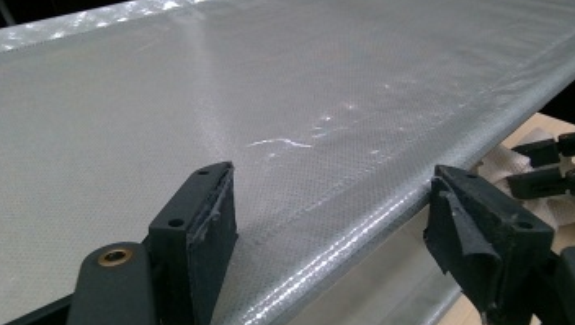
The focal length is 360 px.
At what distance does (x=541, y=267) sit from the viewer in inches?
2.67

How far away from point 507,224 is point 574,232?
1.111 feet

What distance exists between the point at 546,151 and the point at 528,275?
31.2 cm

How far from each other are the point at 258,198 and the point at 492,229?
95mm

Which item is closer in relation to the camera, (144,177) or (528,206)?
(144,177)

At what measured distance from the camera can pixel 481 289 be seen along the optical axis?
0.07 m

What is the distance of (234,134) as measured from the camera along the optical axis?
0.20m

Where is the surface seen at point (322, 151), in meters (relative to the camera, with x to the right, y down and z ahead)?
(0.018, -0.006, 0.179)

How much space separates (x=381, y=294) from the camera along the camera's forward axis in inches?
11.03

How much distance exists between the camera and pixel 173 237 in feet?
0.23

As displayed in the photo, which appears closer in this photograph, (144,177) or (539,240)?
(539,240)

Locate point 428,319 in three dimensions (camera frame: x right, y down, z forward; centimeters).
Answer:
(10.8, 12.0, 26.2)

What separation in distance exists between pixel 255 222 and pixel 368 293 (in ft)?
0.62

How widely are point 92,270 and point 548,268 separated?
88 mm

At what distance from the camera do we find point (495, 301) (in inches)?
2.83

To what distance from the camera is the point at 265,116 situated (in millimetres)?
211

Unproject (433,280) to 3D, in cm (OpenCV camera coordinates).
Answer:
(12.2, 9.8, 28.7)

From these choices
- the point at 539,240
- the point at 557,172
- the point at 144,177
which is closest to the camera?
the point at 539,240

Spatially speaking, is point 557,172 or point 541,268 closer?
point 541,268

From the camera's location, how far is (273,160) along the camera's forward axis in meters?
0.18

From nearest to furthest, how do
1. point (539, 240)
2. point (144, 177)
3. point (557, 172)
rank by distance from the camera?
point (539, 240) < point (144, 177) < point (557, 172)

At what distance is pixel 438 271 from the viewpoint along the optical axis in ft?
0.96
